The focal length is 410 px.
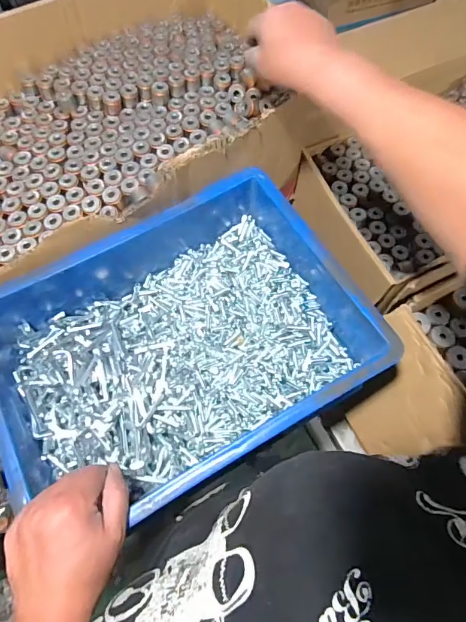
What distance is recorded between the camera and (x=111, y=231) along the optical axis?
47.9 cm

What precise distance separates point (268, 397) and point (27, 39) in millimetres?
550

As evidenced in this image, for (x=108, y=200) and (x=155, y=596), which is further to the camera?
(x=108, y=200)

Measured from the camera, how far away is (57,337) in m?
0.511

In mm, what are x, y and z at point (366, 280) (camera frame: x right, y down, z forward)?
(183, -43, 573)

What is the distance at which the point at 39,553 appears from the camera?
12.79 inches

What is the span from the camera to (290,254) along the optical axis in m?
0.550

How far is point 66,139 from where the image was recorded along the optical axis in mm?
519

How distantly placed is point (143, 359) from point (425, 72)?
0.795 metres

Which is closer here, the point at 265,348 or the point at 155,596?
the point at 155,596

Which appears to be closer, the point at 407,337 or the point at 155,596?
the point at 155,596

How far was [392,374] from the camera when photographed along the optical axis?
583mm

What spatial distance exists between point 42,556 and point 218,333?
300mm

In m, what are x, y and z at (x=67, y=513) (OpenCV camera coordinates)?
(-0.131, 0.159, 0.333)

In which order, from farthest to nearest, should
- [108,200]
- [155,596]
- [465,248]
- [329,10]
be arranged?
1. [329,10]
2. [108,200]
3. [465,248]
4. [155,596]

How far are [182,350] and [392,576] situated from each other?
1.215 feet

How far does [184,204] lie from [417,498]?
0.396 m

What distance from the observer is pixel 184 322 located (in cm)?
55.9

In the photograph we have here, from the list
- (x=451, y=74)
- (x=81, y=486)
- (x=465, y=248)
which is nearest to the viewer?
(x=465, y=248)

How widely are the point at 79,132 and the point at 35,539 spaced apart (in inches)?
18.01

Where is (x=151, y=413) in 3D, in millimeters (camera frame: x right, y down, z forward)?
(-96, 119, 490)

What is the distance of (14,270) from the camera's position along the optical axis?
45.5cm

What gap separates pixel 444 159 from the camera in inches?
12.29
